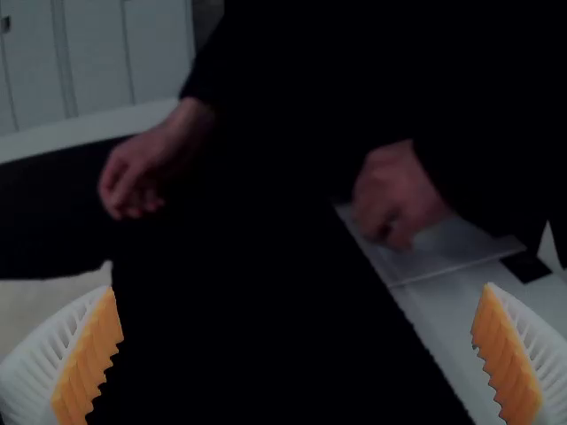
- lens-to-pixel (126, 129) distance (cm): 91.0
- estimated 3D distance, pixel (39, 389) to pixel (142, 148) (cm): 46.9
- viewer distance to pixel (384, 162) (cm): 45.2
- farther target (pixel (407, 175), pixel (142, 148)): pixel (142, 148)
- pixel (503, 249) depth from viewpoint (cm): 50.2
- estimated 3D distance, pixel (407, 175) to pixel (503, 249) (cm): 16.6
